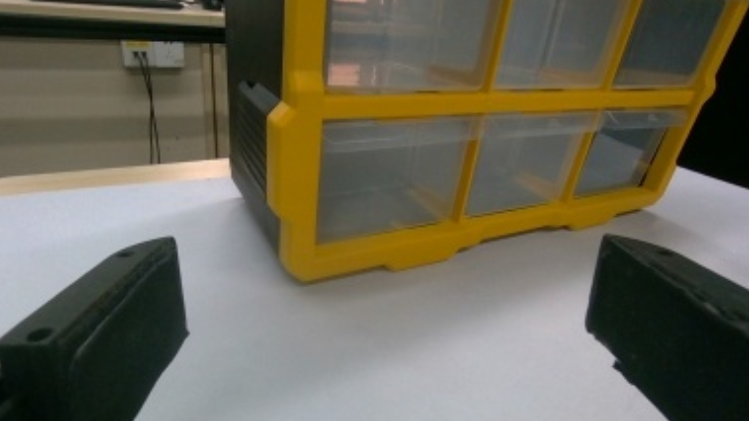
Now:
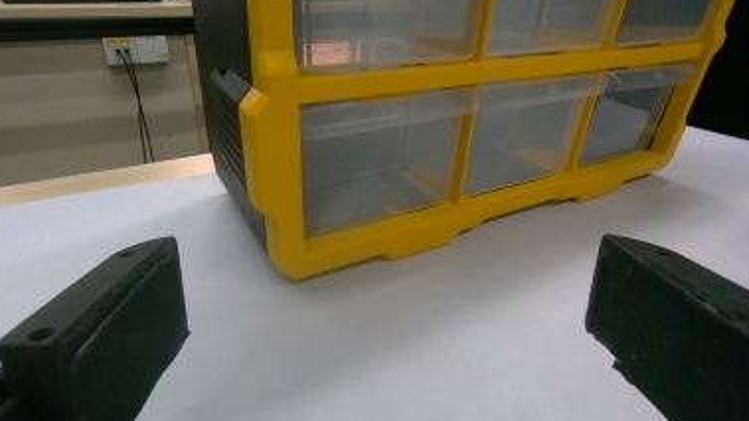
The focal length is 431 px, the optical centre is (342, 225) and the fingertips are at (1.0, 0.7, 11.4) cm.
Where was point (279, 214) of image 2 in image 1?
[294, 219]
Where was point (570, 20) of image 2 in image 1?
[573, 60]
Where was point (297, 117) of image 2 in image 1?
[319, 131]
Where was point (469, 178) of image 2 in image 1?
[470, 200]
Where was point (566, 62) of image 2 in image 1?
[567, 99]
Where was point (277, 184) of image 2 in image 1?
[295, 191]
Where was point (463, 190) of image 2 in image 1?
[464, 211]
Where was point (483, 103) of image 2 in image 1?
[488, 132]
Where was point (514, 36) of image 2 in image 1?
[521, 71]
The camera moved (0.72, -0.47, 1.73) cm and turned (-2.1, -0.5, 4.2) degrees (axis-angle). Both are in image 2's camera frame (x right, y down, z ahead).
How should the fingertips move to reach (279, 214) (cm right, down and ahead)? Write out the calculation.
In image 1: (294, 219)
Lens distortion: small
Corrected for the turn = (294, 219) rotated by (2.1, 0.5, -4.2) degrees = (297, 207)
Disparity in x = 297 - 279 = 18 px
Pixels from centre = 297 - 342 = -45 px
Depth = (focal length * move right - pixels from centre * move ahead) / disparity = (431 * 0.72 - (-45) * 1.73) / 18 = (310.32 - (-77.85)) / 18 = 388.17 / 18 = 21.6 cm
Right of the camera = (x - centre x) * depth / focal length = (279 - 342) * 21.6 / 431 = -3.2 cm
Down from the camera = (y - centre y) * depth / focal length = (214 - 225) * 21.6 / 431 = -0.6 cm
From the fingertips = (right, down, depth) - fingertips = (-3.2, -0.6, 21.6) - (1.0, 0.7, 11.4) = (-4.2, -1.3, 10.2) cm
Is that point where the fingertips would close? no
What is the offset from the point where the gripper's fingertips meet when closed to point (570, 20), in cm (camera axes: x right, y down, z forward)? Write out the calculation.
In image 1: (573, 60)
Lens distortion: small
Corrected for the turn = (573, 60) rotated by (2.1, 0.5, -4.2) degrees = (568, 24)
Disparity in y = 24 - 20 = 4 px, too small to triangulate
Depth: about 27.7 cm
Right of the camera: about 14.8 cm
Down from the camera: about -13.3 cm
From the fingertips = (right, down, depth) - fingertips = (14.8, -13.3, 27.7) - (1.0, 0.7, 11.4) = (13.8, -14.0, 16.3) cm
Is that point where the fingertips would close? no
